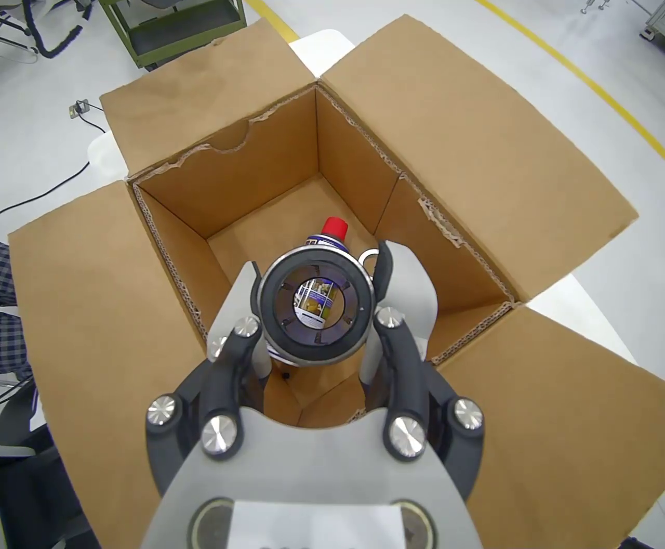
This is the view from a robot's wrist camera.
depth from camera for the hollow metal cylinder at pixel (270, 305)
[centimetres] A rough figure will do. 11cm, roughly.
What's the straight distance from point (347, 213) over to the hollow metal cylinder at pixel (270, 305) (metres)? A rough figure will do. 0.31m or so.
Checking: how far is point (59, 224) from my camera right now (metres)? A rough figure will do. 0.22m, roughly.
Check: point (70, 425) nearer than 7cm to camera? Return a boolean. False
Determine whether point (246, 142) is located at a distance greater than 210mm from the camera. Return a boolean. True
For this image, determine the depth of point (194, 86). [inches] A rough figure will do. 11in.
